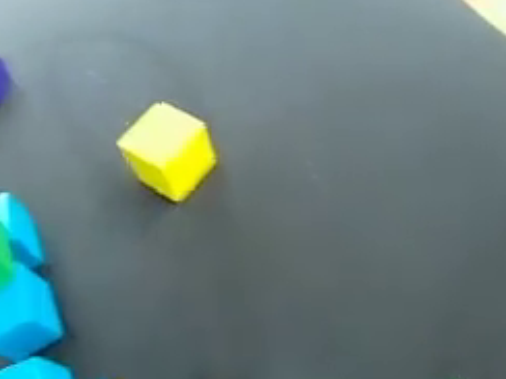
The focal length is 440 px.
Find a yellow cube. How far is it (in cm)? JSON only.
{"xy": [166, 150], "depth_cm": 19.0}
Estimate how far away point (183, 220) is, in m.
0.21
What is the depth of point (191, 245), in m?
0.20
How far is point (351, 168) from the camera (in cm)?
21.9
